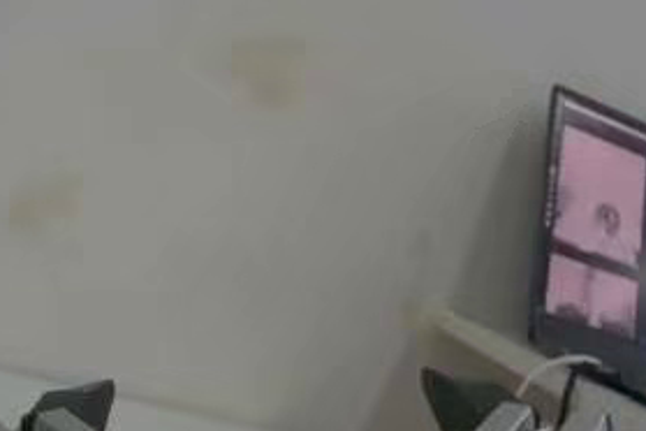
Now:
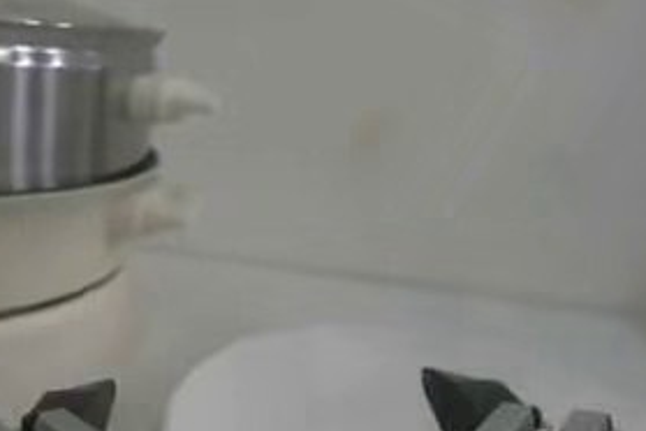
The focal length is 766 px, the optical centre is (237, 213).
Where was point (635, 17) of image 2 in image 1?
[315, 136]
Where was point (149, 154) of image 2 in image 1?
out of view
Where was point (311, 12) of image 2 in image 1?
out of view
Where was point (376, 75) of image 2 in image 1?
[54, 142]
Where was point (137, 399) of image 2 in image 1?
out of view
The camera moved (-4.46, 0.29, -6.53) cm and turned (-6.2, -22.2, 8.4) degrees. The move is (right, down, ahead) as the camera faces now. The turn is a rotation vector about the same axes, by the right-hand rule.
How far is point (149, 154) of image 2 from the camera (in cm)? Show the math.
Same point in image 1: out of view, so can't triangulate
Depth ≈ 42.7 cm
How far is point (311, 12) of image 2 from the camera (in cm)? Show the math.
Same point in image 1: out of view, so can't triangulate
Depth ≈ 72.1 cm
